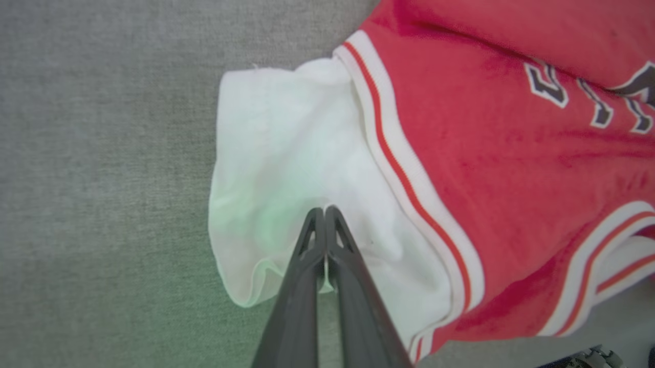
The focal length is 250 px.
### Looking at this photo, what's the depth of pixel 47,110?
112 mm.

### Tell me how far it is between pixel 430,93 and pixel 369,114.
34 mm.

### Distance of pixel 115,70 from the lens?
117 mm.

